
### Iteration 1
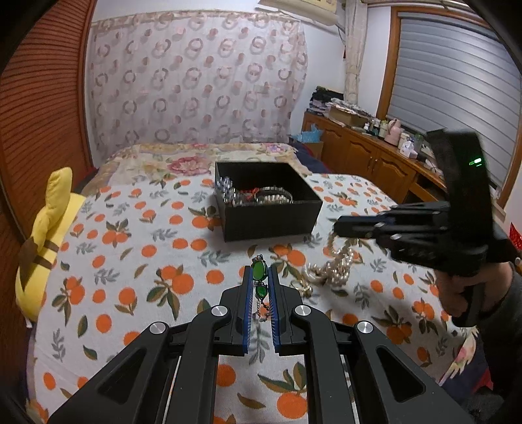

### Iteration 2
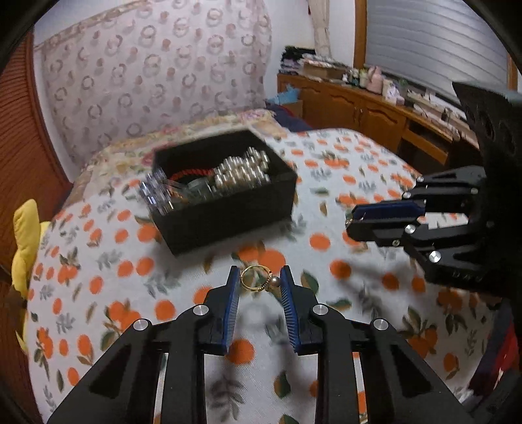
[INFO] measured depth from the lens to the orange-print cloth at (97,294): 0.14 metres
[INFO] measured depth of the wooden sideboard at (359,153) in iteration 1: 1.51 metres
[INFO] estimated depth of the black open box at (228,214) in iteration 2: 0.17 metres
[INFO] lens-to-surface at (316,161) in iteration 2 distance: 0.30 metres
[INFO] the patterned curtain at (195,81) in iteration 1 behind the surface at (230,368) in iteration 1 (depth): 1.41 metres
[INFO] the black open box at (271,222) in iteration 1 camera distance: 0.25 metres
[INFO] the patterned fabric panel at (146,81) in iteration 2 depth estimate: 1.29 metres
